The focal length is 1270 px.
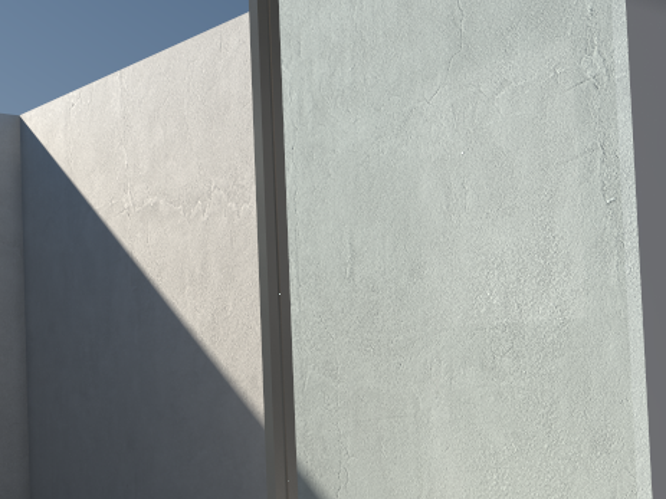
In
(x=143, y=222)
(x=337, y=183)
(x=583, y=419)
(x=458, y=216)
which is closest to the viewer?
(x=337, y=183)

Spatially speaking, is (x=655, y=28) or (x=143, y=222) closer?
(x=655, y=28)

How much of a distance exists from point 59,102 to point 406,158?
5981mm

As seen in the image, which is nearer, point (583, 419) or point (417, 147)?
point (417, 147)

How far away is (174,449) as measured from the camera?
21.9ft

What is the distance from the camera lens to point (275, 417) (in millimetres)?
1881

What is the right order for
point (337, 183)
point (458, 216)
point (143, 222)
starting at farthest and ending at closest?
point (143, 222) > point (458, 216) > point (337, 183)

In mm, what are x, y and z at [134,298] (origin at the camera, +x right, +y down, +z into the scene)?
(-1107, 272, 7041)

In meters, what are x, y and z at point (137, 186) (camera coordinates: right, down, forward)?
(-1.09, -0.35, 7.07)

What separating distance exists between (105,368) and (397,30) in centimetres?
538

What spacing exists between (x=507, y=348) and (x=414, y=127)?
422 millimetres

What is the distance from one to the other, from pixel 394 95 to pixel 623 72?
0.63m

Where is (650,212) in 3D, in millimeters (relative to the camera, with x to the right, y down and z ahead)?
(603, -69, 2480)

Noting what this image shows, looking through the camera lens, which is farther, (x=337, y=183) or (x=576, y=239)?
(x=576, y=239)

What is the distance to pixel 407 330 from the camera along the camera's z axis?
2.10m

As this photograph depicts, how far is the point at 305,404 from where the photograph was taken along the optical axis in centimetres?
194

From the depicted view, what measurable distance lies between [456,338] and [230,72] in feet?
14.6

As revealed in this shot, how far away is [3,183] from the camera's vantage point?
8063 mm

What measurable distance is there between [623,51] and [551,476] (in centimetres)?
86

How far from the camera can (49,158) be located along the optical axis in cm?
786

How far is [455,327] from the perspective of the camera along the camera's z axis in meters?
2.17

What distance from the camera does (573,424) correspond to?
2.34 meters

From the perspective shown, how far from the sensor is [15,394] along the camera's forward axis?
792 centimetres
